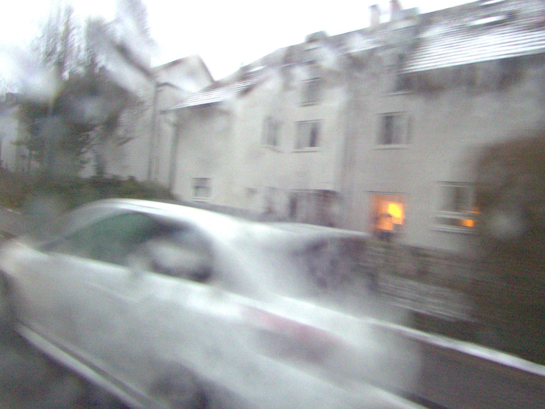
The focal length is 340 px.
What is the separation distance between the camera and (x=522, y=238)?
4.39 meters

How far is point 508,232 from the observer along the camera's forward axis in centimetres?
465

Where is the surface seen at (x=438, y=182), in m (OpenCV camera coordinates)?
(4.06, -0.51, 7.99)

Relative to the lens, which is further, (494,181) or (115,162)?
(115,162)

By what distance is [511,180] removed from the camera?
4132 mm

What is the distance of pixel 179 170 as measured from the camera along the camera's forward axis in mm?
13790

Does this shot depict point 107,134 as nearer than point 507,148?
No

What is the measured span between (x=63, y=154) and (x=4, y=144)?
53.0 feet

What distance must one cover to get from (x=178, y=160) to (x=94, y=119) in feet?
10.5

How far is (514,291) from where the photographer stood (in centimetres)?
376

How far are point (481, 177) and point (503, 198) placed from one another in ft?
1.54

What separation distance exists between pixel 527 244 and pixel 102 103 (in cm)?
1260

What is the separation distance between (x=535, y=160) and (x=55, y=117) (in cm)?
1671

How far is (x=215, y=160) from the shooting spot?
41.5ft

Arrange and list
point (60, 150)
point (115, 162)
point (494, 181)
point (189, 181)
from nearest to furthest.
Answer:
1. point (494, 181)
2. point (189, 181)
3. point (60, 150)
4. point (115, 162)

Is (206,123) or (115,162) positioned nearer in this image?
(206,123)

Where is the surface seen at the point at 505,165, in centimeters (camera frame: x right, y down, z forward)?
(313, -50, 433)

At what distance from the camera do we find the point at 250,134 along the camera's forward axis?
13.0 metres

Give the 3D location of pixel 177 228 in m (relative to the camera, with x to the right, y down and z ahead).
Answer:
(-0.60, 0.15, 2.18)

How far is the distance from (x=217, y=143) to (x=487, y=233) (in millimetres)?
9855

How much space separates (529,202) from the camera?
4.05m

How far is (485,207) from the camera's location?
4.69m

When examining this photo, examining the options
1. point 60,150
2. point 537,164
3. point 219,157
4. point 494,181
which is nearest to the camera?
point 537,164
